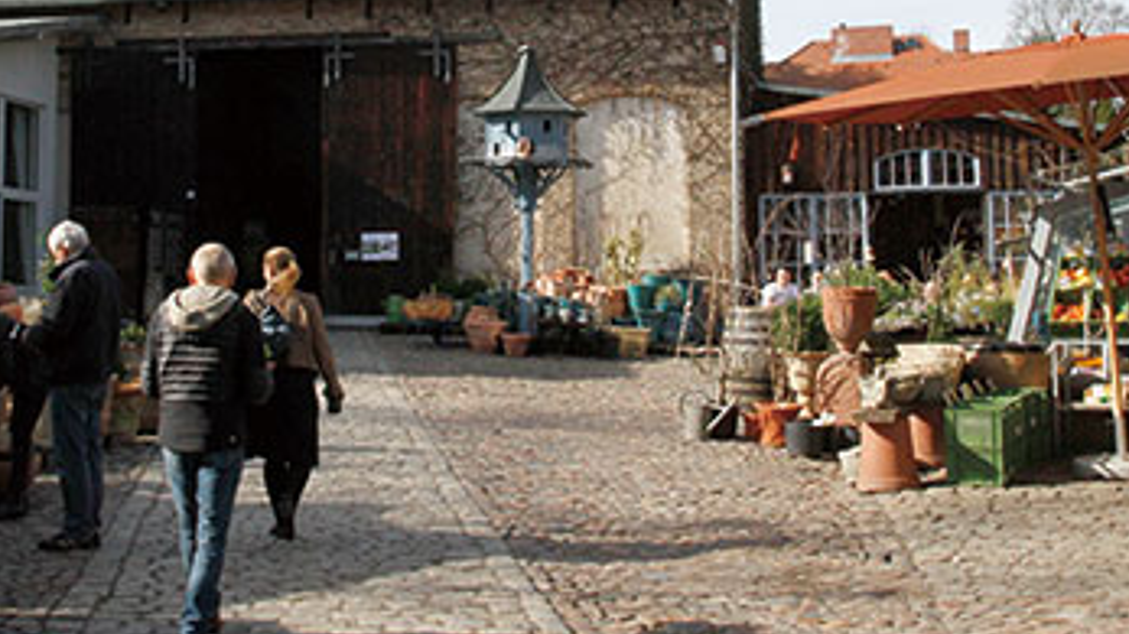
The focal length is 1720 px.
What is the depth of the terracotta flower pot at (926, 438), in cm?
1028.1
